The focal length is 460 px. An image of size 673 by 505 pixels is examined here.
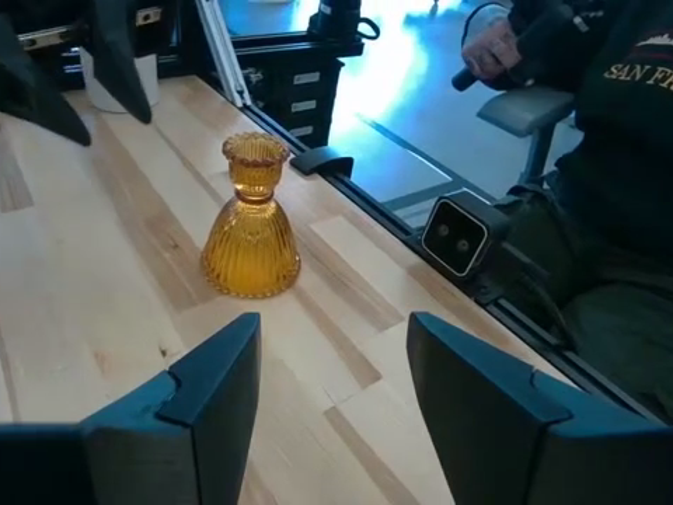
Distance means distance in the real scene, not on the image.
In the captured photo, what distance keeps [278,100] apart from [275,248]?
0.45m

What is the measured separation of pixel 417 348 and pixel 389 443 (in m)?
0.15

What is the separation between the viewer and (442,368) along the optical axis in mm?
89

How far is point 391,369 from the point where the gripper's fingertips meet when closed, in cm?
17.3

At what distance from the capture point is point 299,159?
0.44 metres

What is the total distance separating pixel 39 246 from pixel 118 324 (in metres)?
0.10

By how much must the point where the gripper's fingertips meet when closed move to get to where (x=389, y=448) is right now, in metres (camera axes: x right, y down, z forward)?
(0.026, 0.080, 0.124)

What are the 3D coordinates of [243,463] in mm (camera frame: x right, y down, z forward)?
(-19, 42, 88)

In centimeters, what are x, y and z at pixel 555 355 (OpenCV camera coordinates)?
(13.9, 6.6, 30.1)

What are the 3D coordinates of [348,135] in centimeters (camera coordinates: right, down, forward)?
(5.8, -62.8, 246.1)

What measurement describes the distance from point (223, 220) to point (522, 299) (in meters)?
0.21

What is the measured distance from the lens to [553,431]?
0.194 ft

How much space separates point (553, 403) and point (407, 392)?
20.5 centimetres

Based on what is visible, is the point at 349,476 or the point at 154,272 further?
the point at 154,272

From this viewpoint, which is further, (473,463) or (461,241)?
(461,241)

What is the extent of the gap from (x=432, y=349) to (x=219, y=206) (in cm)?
30.8

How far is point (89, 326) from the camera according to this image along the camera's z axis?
0.26 metres

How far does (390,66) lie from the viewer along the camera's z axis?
11.223ft

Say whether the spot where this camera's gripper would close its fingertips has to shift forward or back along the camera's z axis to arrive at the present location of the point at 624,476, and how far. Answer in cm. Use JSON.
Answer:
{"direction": "back", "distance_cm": 6.2}

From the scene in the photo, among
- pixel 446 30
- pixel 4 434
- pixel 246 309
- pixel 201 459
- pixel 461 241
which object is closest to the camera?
pixel 4 434

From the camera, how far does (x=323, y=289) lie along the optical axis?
316 mm

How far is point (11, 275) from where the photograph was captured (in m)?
0.28

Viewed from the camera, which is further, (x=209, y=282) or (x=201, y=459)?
(x=209, y=282)

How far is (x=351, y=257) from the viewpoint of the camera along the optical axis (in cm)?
34.6

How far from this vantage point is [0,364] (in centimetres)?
23.2

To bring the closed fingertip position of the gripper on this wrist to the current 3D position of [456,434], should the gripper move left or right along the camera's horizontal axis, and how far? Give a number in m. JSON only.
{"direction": "right", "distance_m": 0.021}

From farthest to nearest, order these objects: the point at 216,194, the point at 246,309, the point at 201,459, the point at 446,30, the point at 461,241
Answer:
the point at 446,30, the point at 216,194, the point at 461,241, the point at 246,309, the point at 201,459
